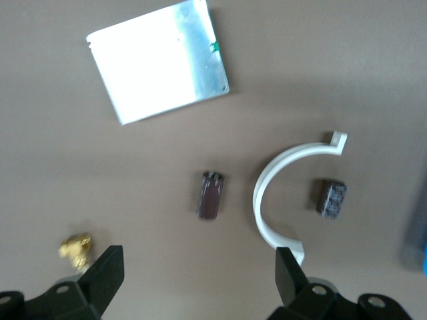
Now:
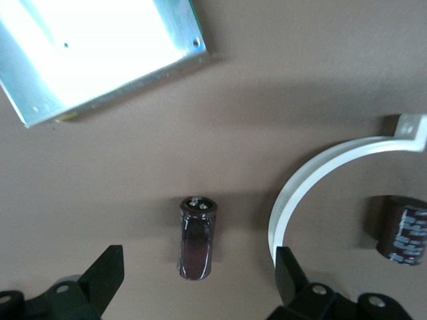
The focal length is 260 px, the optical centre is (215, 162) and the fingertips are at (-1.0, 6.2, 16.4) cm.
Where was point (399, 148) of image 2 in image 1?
[328, 152]
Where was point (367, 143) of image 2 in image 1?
[312, 147]
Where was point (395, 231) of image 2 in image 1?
[325, 198]
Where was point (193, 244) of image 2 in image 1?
[208, 200]
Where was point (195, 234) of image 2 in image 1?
[210, 194]
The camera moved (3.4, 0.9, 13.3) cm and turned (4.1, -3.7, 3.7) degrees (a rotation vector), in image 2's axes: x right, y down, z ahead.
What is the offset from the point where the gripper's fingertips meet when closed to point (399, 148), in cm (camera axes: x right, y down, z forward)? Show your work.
In image 1: (328, 152)
Lens distortion: small
Corrected for the turn = (328, 152) rotated by (-4.1, 3.7, -3.7) degrees = (348, 163)
Shift in x = 348 - 399 = -51 px
Pixels from centre = 348 - 215 = 133 px
Depth = (focal length * move right - pixels from centre * move ahead) / shift = (260 * 3.4 - 133 * 13.3) / (-51) = (884 - 1768.9) / (-51) = -884.9 / (-51) = 17.4 cm
Right of the camera ≈ 12.5 cm
Down from the camera ≈ -1.0 cm
Offset = (right, down, depth) - fingertips = (12.5, -1.0, 17.4) - (-1.0, 6.2, 16.4) = (13.5, -7.2, 1.0) cm
Between the fingers? no
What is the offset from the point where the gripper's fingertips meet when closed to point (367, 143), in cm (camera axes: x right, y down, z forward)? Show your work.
In image 1: (312, 147)
Lens distortion: small
Corrected for the turn = (312, 147) rotated by (-4.1, 3.7, -3.7) degrees = (331, 159)
Shift in x = 331 - 367 = -36 px
Pixels from centre = 331 - 215 = 116 px
Depth = (focal length * move right - pixels from centre * move ahead) / shift = (260 * 3.4 - 116 * 13.3) / (-36) = (884 - 1542.8) / (-36) = -658.8 / (-36) = 18.3 cm
Right of the camera = (x - centre x) * depth / focal length = (367 - 215) * 18.3 / 260 = 10.7 cm
Down from the camera = (y - centre y) * depth / focal length = (143 - 162) * 18.3 / 260 = -1.3 cm
Offset = (right, down, depth) - fingertips = (10.7, -1.3, 18.3) - (-1.0, 6.2, 16.4) = (11.7, -7.5, 1.9) cm
Between the fingers? no
